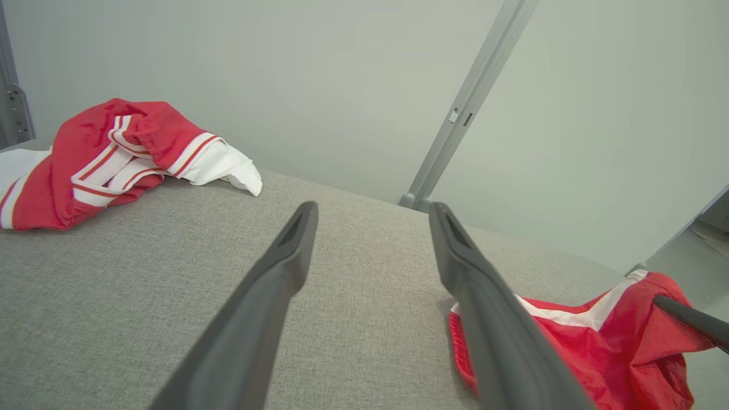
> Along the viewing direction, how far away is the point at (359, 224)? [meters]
0.357
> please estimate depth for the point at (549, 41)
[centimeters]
58.3
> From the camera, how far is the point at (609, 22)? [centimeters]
56.4
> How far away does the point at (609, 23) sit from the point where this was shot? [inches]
22.2
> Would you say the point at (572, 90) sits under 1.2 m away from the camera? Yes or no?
Yes.
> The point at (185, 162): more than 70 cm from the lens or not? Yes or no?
No.
